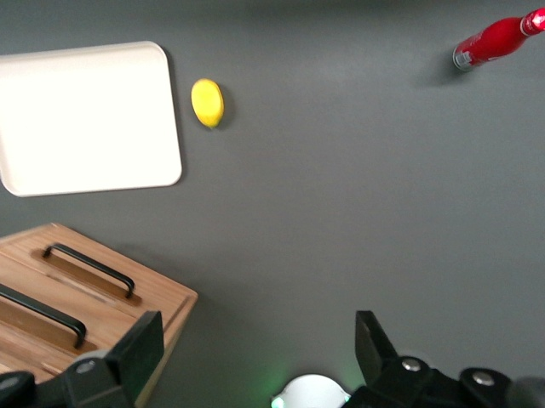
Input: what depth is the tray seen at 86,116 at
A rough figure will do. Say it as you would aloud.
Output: twenty-five inches
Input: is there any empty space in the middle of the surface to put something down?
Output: yes, there's plenty of space
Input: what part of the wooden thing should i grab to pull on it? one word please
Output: handle
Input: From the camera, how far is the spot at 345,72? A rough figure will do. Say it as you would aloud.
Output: twenty-four inches
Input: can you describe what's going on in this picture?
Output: a few things are spread out on a plain grey surface, seen from a robot's wrist or gripper camera. there's a pale tray, a small yellow object, a red bottle and a wooden box or drawer unit with black handles. parts of the black gripper and a white rounded object show along the bottom edge.
